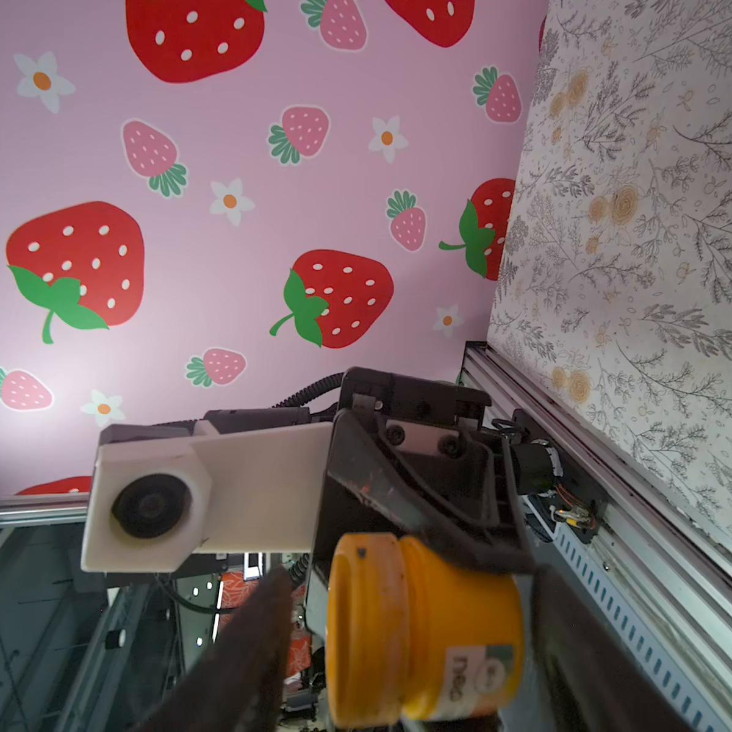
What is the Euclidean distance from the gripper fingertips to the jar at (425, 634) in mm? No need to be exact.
13
